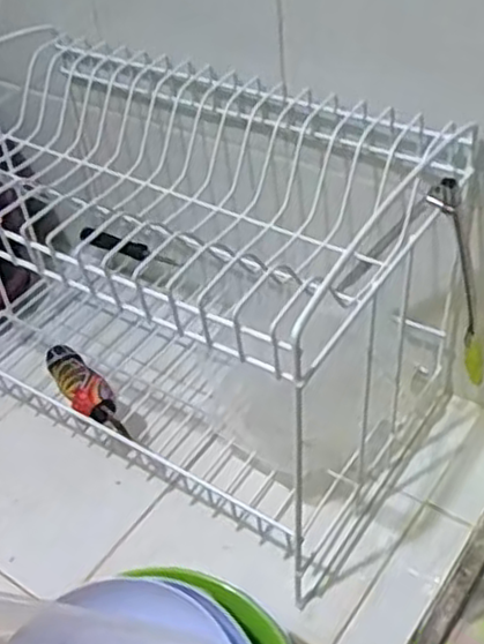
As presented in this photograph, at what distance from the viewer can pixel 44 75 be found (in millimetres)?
730

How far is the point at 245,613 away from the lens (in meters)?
0.477

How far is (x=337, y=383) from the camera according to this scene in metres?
0.685

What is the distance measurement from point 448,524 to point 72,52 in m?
0.534

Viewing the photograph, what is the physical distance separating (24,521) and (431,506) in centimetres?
35.8

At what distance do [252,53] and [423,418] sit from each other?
1.183ft

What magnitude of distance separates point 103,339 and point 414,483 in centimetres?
36.5

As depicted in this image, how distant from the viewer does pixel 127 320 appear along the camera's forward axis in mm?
890

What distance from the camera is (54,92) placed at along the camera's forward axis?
725 millimetres

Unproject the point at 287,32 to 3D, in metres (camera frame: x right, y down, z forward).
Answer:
(0.034, -0.218, 0.604)

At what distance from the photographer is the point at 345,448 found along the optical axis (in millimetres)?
665

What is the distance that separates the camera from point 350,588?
0.635 metres

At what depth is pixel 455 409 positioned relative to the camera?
746 mm

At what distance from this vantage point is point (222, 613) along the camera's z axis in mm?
478

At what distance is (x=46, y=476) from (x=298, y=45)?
43.7cm

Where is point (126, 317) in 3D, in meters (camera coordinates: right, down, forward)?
(-0.129, -0.004, 0.893)

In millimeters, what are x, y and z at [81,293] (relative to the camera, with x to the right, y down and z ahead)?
(-178, -31, 889)
